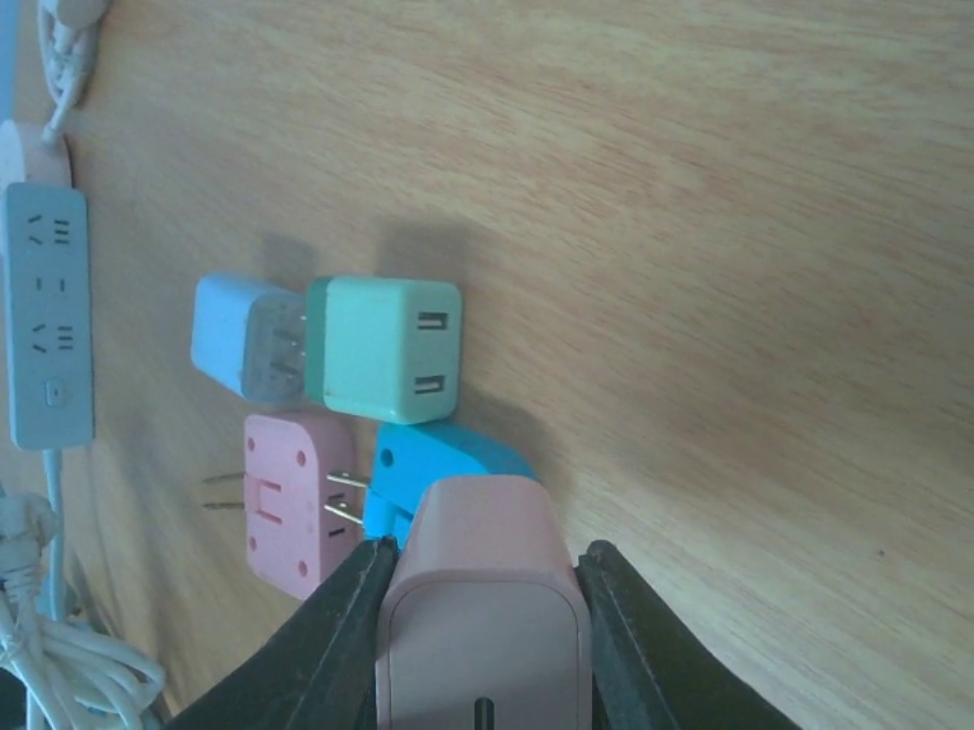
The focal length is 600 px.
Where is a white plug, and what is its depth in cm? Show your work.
Location: (248, 320)
Edge pixels: (244, 397), (254, 280)
Span in the image = √((254 − 244)² + (397 − 280)²) = 117 px
Physical span ≈ 4.3 cm
Depth = focal length × physical span / span in the image = 600 × 4.3 / 117 = 22.1 cm
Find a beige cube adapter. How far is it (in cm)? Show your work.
Location: (484, 630)
Edge pixels: (384, 603), (585, 603)
Span in the image = 585 − 384 = 201 px
Physical span ≈ 2.7 cm
Depth = focal length × physical span / span in the image = 600 × 2.7 / 201 = 8.1 cm
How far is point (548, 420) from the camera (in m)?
0.159
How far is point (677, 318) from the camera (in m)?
0.135
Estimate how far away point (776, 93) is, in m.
0.120
